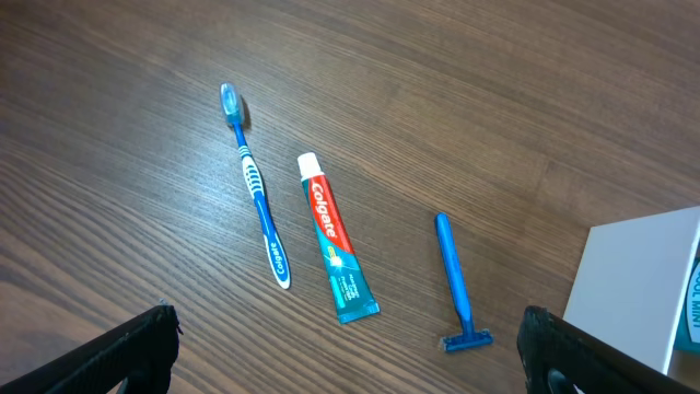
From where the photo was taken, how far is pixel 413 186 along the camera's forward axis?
327mm

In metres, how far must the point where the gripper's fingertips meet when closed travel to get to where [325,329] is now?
0.211

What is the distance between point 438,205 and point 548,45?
222mm

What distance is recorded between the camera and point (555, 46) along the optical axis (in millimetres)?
377

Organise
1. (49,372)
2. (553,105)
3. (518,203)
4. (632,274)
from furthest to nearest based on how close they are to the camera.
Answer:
(553,105) > (518,203) > (632,274) > (49,372)

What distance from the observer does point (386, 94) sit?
34.8 centimetres

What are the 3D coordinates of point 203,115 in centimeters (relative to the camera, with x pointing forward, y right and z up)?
(32.8, -13.6, 7.7)

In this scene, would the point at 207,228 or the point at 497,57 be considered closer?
the point at 207,228

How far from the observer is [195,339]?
0.927 ft

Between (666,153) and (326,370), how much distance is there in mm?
393

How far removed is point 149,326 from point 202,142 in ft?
0.877

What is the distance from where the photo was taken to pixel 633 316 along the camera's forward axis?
239mm

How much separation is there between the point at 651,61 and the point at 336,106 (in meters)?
0.349

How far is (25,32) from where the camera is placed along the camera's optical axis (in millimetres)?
335

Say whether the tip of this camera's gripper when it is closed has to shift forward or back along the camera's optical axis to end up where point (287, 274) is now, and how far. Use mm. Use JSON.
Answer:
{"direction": "forward", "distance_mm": 199}

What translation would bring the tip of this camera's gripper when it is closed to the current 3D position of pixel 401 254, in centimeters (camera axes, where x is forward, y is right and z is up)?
(21.6, 4.6, -1.6)

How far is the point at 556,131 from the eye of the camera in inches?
13.87

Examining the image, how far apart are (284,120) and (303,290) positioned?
6.12 inches

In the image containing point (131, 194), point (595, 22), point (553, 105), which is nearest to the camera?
point (131, 194)

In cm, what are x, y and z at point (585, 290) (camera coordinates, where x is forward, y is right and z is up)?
(29.6, 19.8, -7.8)

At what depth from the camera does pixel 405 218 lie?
1.048ft

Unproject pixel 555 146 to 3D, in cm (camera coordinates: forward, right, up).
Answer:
(34.8, 20.2, 5.1)

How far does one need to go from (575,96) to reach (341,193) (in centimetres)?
26.5

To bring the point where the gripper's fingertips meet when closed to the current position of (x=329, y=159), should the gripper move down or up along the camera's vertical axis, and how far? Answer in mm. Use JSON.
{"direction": "up", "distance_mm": 69}

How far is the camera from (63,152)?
12.22 inches

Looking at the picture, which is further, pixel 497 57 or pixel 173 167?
pixel 497 57

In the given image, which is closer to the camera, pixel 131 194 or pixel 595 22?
pixel 131 194
